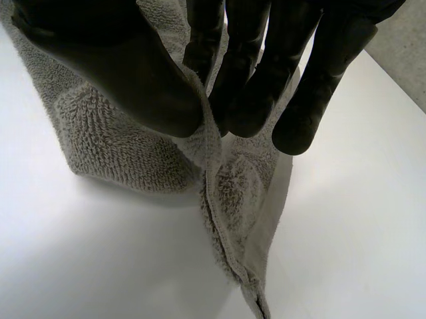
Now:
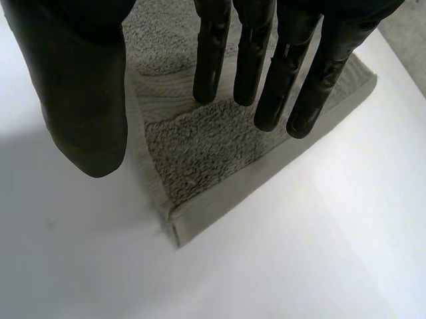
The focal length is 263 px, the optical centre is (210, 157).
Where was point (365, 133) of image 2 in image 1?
[388, 240]
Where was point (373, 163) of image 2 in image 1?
[399, 280]
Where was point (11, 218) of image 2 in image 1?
out of view
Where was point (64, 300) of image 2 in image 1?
out of view
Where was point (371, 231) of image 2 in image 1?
out of view
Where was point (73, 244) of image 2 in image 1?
out of view
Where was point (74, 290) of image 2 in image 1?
out of view
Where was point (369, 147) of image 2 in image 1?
[394, 257]
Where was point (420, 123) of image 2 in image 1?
out of view
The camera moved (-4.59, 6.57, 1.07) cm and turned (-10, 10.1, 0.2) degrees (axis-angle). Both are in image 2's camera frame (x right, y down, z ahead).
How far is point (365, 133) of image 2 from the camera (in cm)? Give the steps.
Same point in image 1: (388, 240)
Lens distortion: small
Without the rotation = (388, 240) rotated by (10, -10.1, -0.2) degrees = (322, 186)
Parallax in y = 186 - 133 = 53 px
Pixels from centre = 186 - 157 = 29 px
Depth = (focal length * move down - pixels from centre * move ahead) / parallax = (263 * 6.57 - 29 * 1.07) / 53 = (1727.91 - 31.03) / 53 = 1696.88 / 53 = 32.0 cm
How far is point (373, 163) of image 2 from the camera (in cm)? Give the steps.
Same point in image 1: (399, 280)
Lens distortion: small
Without the rotation = (399, 280) rotated by (10, -10.1, -0.2) degrees = (328, 218)
Parallax in y = 218 - 163 = 55 px
Pixels from centre = 218 - 157 = 61 px
Depth = (focal length * move down - pixels from centre * move ahead) / parallax = (263 * 6.57 - 61 * 1.07) / 55 = (1727.91 - 65.27) / 55 = 1662.64 / 55 = 30.2 cm
